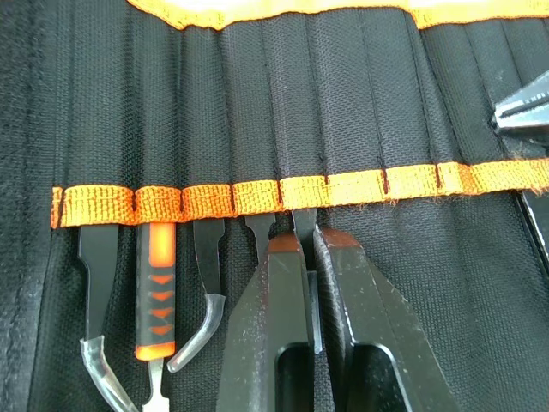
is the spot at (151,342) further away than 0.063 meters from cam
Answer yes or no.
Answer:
Yes
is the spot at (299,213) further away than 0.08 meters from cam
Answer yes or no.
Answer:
Yes
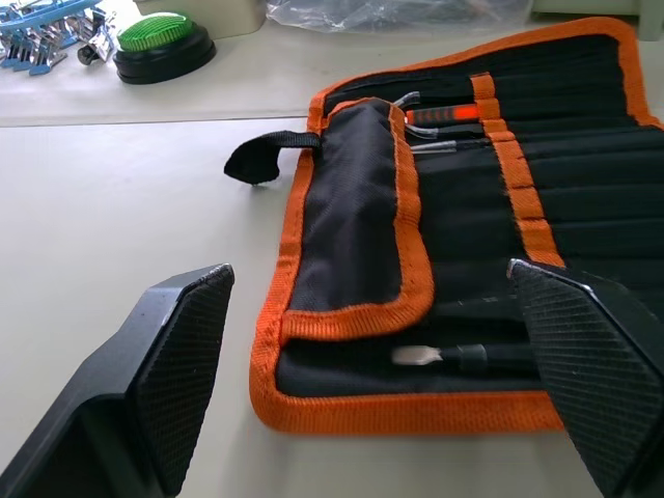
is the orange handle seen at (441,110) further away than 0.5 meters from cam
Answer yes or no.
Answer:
No
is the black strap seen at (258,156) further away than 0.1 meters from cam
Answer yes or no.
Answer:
Yes
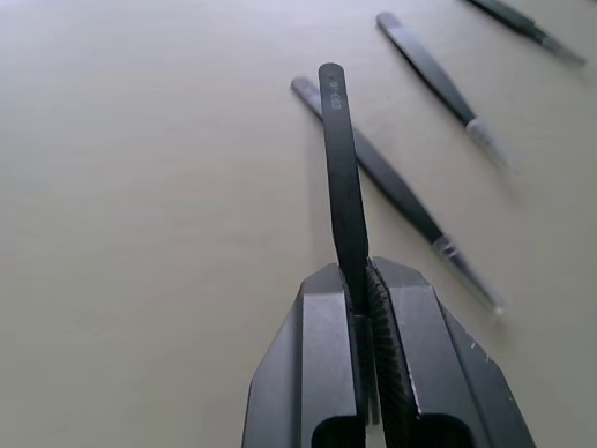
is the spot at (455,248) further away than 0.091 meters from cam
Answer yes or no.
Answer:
Yes
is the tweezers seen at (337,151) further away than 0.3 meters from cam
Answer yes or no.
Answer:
No
